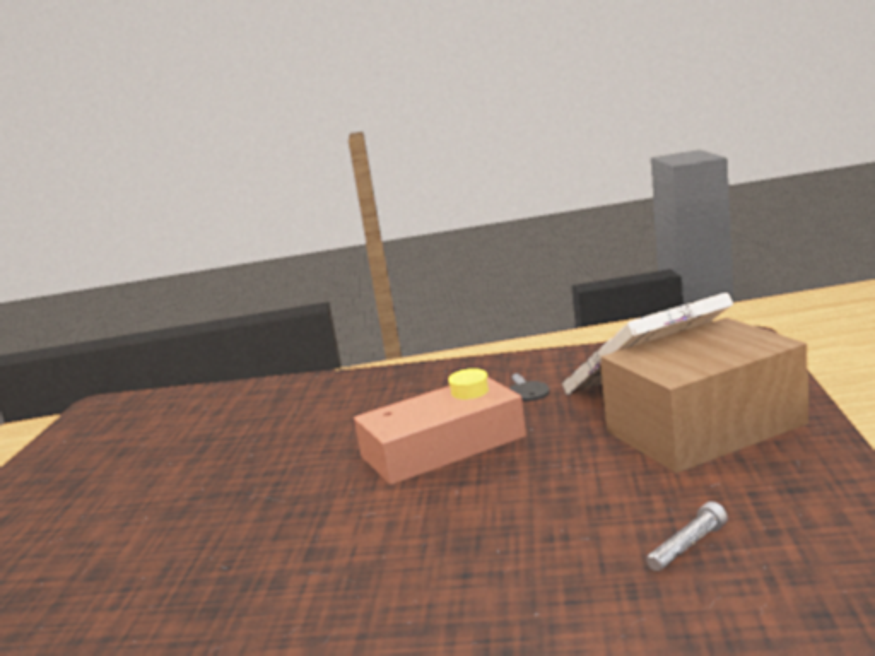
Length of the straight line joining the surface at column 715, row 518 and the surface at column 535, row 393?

about 19.3 cm

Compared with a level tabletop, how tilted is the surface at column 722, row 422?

about 90 degrees

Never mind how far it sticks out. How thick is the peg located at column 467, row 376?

about 2.3 cm

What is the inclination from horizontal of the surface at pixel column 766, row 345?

about 1 degree

